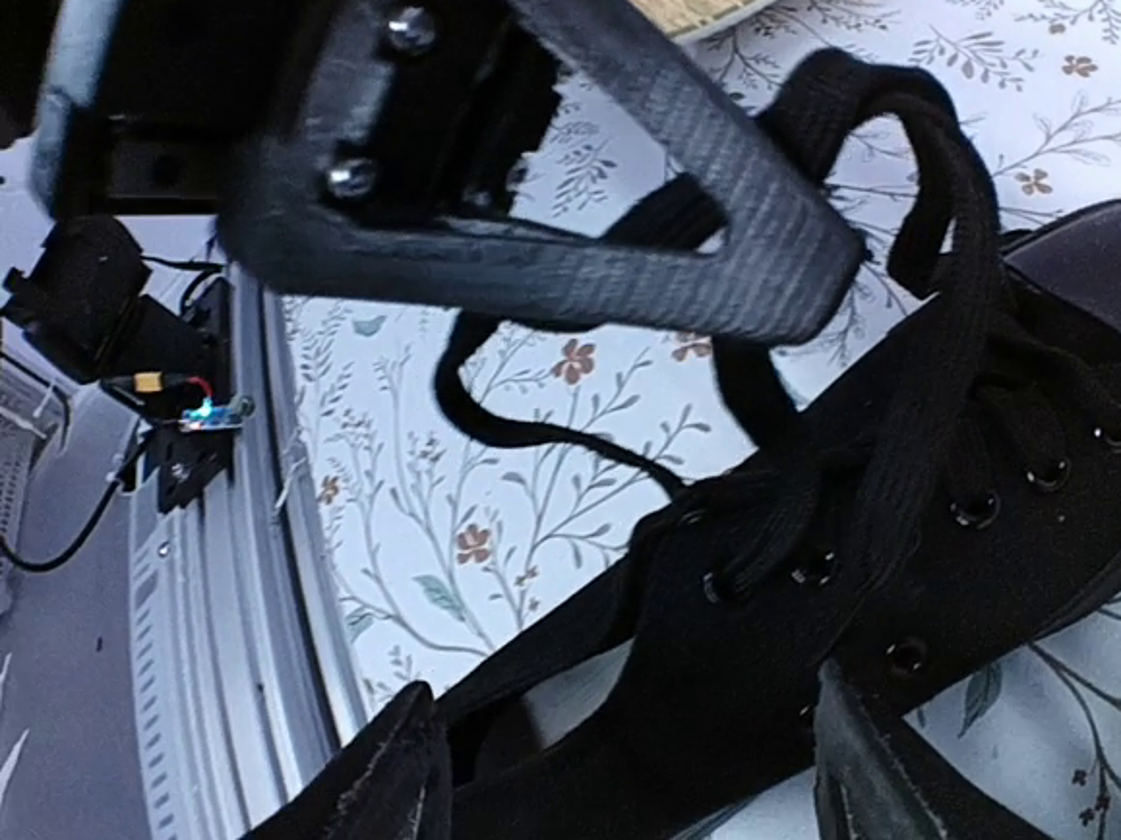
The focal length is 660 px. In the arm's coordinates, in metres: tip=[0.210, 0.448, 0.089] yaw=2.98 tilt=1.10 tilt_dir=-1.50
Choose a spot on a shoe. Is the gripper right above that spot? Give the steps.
Shoe: at (1003, 465)
Where the gripper would land: (689, 722)
Error right in the image ≈ 0.069 m
Error up in the image ≈ 0.039 m
Image right, in the arm's axes = (cos(yaw), sin(yaw)) = (cos(2.98), sin(2.98)) = (-0.987, 0.161)
Image up, in the arm's axes = (-sin(yaw), cos(yaw)) = (-0.161, -0.987)
Move = error right · image right + error up · image up = 0.069 · (-0.987, 0.161) + 0.039 · (-0.161, -0.987) = (-0.074, -0.027) m
Goal = tip + move = (0.210, 0.448) + (-0.074, -0.027) = (0.136, 0.421) m
Distance to move = √((-0.074)² + (-0.027)²) = 0.079 m
Lined up (within 0.02 m)? 0.079 ≥ 0.02, so no
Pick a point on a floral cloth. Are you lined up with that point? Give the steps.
Floral cloth: at (1077, 33)
Where the gripper would land: (689, 722)
Error right in the image ≈ 0.195 m
Error up in the image ≈ 0.239 m
Image right, in the arm's axes = (cos(yaw), sin(yaw)) = (cos(2.98), sin(2.98)) = (-0.987, 0.161)
Image up, in the arm's axes = (-sin(yaw), cos(yaw)) = (-0.161, -0.987)
Move = error right · image right + error up · image up = 0.195 · (-0.987, 0.161) + 0.239 · (-0.161, -0.987) = (-0.231, -0.204) m
Goal = tip + move = (0.210, 0.448) + (-0.231, -0.204) = (-0.021, 0.244) m
Distance to move = √((-0.231)² + (-0.204)²) = 0.308 m
Lined up (within 0.02 m)? 0.308 ≥ 0.02, so no
